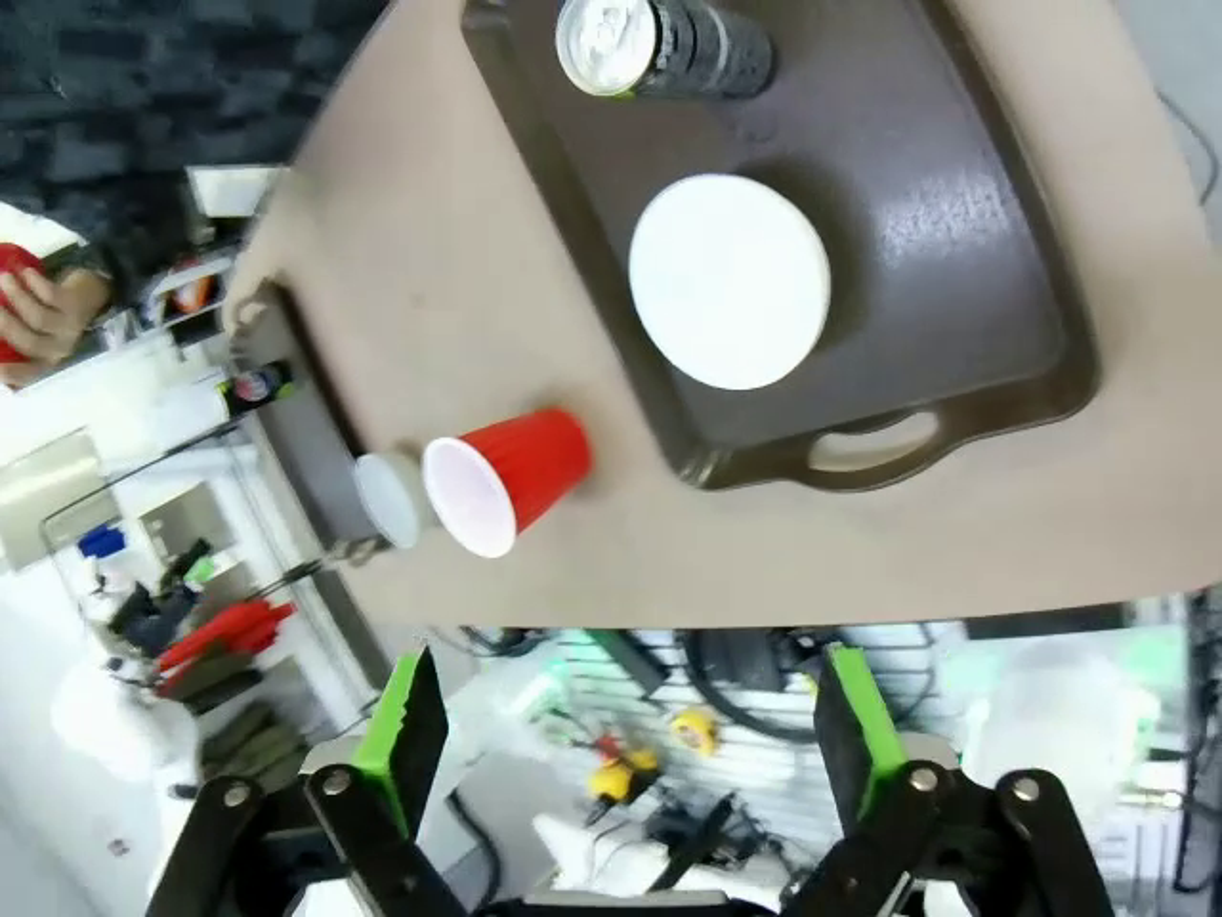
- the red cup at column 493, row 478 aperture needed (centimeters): 8.2
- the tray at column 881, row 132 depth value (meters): 0.305
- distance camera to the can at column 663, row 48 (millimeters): 248
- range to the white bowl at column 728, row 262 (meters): 0.336
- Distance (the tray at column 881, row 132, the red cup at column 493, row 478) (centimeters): 32.8
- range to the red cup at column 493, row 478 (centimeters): 47.4
